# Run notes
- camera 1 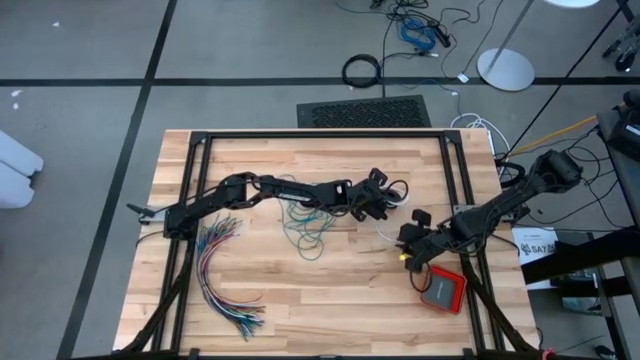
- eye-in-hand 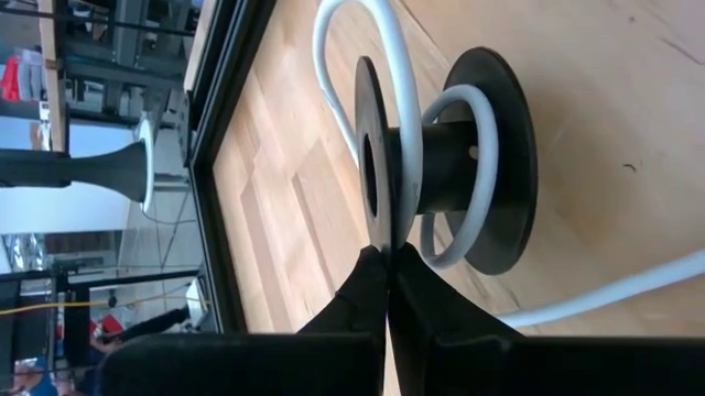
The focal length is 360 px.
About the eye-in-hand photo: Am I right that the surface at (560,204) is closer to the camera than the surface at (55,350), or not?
yes
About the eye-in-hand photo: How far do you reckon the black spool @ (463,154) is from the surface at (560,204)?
Somewhere around 3.4 centimeters.
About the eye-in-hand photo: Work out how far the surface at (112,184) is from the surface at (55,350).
Roughly 126.5 centimeters in a straight line.
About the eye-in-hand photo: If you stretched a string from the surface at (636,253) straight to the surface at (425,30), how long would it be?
Roughly 11.3 centimeters in a straight line.
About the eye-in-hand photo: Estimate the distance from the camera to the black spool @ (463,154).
10.5 centimeters.
